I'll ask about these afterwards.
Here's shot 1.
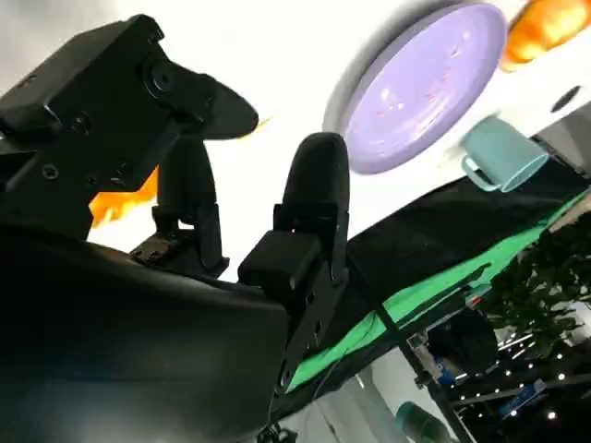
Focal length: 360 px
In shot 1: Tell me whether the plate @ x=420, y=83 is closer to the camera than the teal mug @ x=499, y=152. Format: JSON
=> {"answer": true}
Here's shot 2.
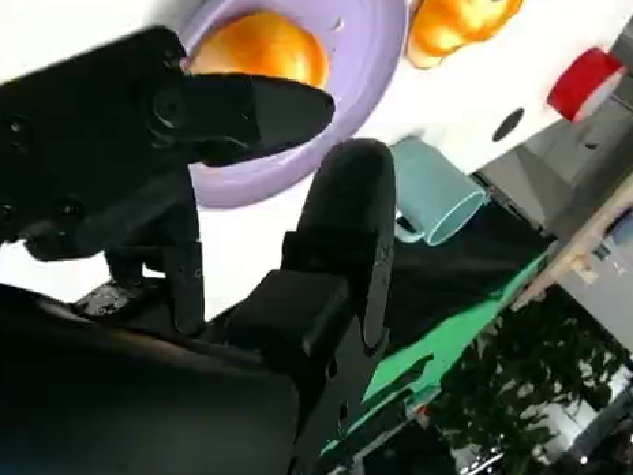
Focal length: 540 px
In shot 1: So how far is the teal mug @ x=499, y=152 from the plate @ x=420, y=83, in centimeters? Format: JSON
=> {"answer_cm": 22.2}
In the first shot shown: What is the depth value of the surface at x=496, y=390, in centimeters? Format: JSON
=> {"answer_cm": 485.9}
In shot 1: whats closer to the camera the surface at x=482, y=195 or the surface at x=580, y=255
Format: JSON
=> {"answer": "surface at x=482, y=195"}
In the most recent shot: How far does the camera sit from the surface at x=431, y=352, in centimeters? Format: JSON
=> {"answer_cm": 111.0}
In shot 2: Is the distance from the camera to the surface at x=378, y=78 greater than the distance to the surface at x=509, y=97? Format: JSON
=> {"answer": false}
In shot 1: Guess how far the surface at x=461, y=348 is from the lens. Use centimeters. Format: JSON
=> {"answer_cm": 305.0}
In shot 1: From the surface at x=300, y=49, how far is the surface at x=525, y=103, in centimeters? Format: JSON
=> {"answer_cm": 48.1}
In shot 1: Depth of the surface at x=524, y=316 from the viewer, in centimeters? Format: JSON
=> {"answer_cm": 372.8}
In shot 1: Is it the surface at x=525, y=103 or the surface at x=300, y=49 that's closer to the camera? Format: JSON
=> {"answer": "surface at x=300, y=49"}
